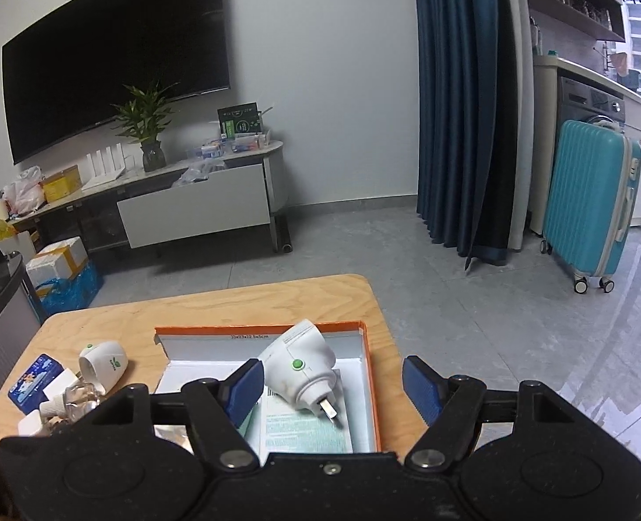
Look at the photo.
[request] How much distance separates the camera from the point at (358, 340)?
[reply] 31.3 cm
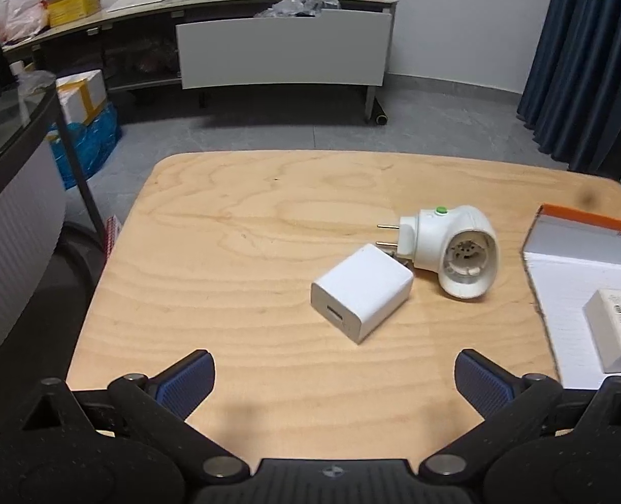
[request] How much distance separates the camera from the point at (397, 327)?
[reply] 22.6 cm
